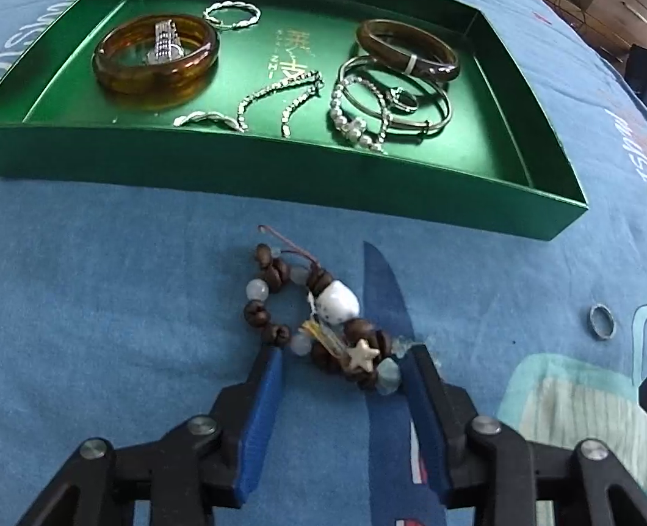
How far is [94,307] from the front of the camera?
121mm

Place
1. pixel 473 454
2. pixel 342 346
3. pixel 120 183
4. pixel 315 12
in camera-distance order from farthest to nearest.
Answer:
pixel 315 12 → pixel 120 183 → pixel 342 346 → pixel 473 454

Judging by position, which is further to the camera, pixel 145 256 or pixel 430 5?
pixel 430 5

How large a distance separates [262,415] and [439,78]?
209 mm

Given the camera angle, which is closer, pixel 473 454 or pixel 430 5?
pixel 473 454

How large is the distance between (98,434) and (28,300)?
60 mm

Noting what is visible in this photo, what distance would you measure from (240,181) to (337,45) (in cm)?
14.1

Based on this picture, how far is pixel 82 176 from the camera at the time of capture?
13.6 centimetres

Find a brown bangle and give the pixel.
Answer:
(405, 49)

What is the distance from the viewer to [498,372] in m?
0.140

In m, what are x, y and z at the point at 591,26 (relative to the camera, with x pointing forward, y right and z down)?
(1.045, 1.123, -1.006)

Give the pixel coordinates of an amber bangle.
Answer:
(155, 61)

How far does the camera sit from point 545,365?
0.146 metres

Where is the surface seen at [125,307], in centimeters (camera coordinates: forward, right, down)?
(12.4, -7.3, 1.7)

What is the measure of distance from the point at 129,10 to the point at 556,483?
0.339m

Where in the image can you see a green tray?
(251, 183)

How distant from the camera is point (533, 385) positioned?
141 mm

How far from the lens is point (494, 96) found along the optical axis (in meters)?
0.235

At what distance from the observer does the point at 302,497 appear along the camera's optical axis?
10.8cm

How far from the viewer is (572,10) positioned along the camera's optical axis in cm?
101.2
